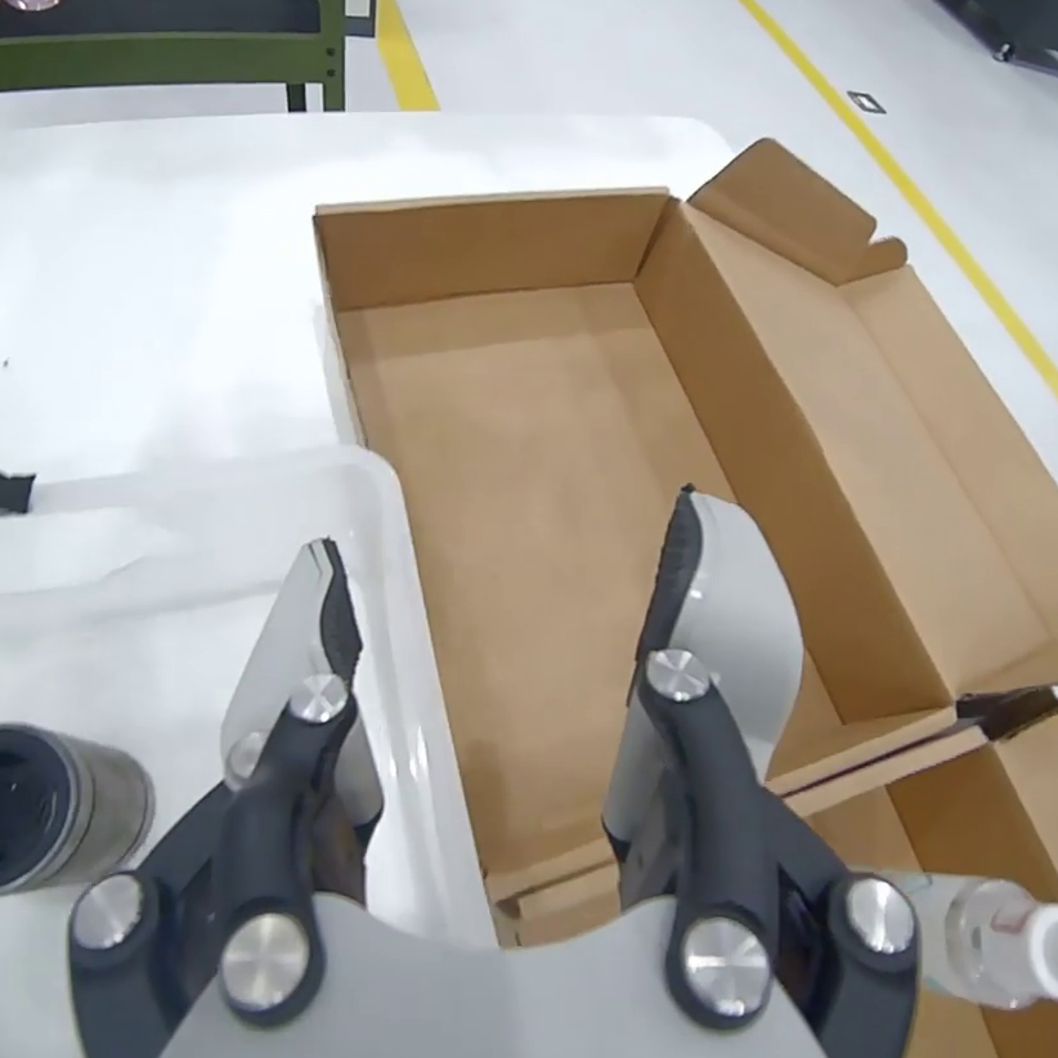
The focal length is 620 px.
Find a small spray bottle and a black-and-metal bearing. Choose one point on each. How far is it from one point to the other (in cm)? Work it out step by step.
Small spray bottle: at (1022, 928), depth: about 17.2 cm
Black-and-metal bearing: at (23, 808), depth: about 18.9 cm
Offset across the image: about 31.1 cm
Depth offset = 18.9 - 17.2 = 1.7 cm
Straight-line distance = sqrt(offset across the image^2 + depth offset^2) = sqrt(31.1^2 + 1.7^2) = 31.1 cm
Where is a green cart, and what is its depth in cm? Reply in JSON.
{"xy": [64, 64], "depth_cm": 65.2}
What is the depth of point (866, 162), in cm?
178.3
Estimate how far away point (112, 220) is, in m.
0.37
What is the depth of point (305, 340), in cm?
35.6
